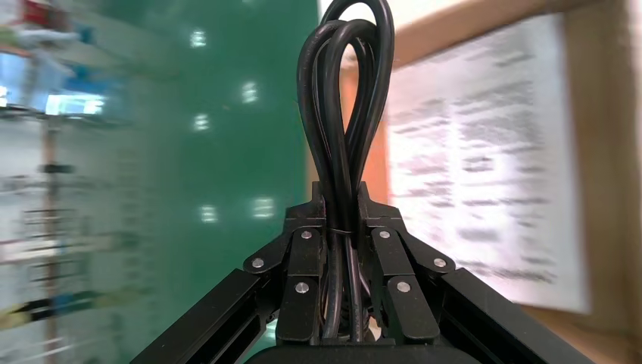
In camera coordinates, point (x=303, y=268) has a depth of 0.102 meters.
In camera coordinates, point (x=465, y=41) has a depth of 0.266 meters.
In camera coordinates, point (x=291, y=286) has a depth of 0.095 meters.
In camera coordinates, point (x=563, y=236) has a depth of 0.223 meters.
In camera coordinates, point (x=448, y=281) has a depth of 0.100 meters.
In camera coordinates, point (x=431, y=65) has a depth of 0.286 meters.
